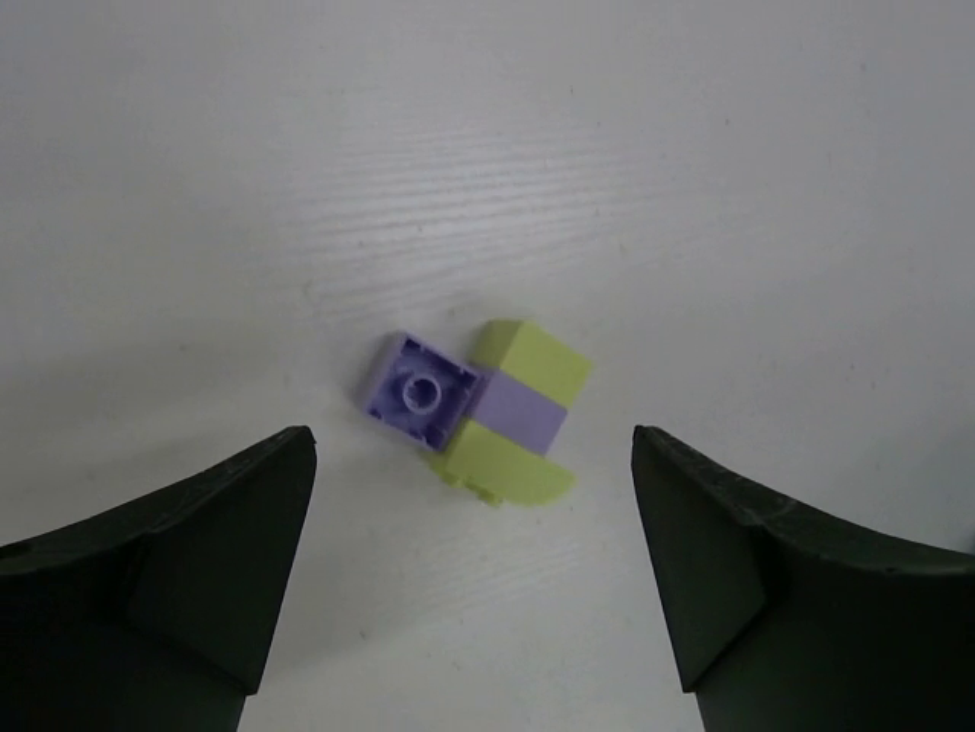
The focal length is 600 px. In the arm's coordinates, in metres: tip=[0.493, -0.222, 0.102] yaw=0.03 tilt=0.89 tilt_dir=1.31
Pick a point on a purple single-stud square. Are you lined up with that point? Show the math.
Purple single-stud square: pixel (422, 391)
Where the gripper would land if lowered straight down: (418, 414)
Gap right in the picture: about 0.002 m
Gap up in the picture: about 0.008 m
Picture right, in the arm's axes = (cos(yaw), sin(yaw)) = (cos(0.03), sin(0.03)) = (1.000, 0.030)
Picture up, in the arm's axes = (-sin(yaw), cos(yaw)) = (-0.030, 1.000)
Move = gap right * picture right + gap up * picture up = 0.002 * (1.000, 0.030) + 0.008 * (-0.030, 1.000) = (0.002, 0.008) m
Goal = tip + move = (0.493, -0.222) + (0.002, 0.008) = (0.495, -0.214) m
Distance to move = sqrt(0.002^2 + 0.008^2) = 0.008 m
Lined up (within 0.02 m)? 0.008 < 0.02, so yes
